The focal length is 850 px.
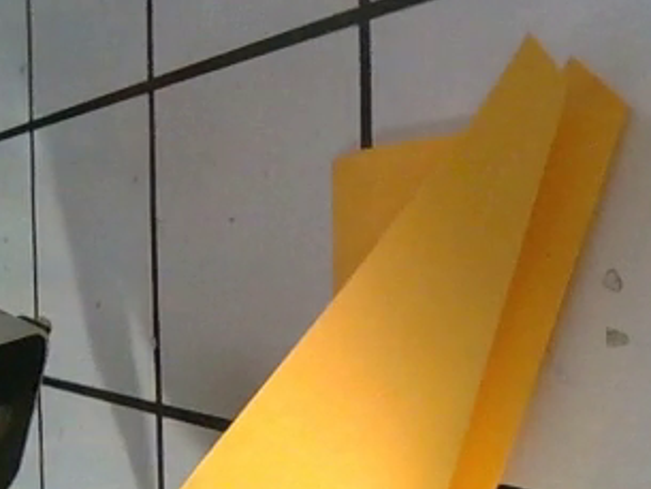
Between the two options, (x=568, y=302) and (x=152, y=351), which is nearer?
(x=568, y=302)

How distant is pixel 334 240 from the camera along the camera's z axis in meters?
0.198

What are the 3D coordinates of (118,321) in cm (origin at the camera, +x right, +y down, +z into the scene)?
(-6.8, 2.6, 28.7)

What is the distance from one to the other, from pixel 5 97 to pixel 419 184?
0.251 meters

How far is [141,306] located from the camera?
27.4cm

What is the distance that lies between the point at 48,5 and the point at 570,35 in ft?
0.790

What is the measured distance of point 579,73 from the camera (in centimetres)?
14.4

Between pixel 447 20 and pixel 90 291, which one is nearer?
pixel 447 20

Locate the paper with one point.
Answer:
(402, 408)

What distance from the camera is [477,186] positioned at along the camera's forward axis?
5.69 inches

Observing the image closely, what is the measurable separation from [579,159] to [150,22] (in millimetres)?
168

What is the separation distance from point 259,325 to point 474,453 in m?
0.082

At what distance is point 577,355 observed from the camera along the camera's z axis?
14.5cm

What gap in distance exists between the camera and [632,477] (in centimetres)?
13.6

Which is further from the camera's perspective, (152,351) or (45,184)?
(45,184)

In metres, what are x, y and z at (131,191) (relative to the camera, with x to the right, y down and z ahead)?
(-0.062, -0.017, 0.279)

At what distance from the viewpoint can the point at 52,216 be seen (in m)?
0.330

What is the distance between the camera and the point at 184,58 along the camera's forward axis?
0.251 m
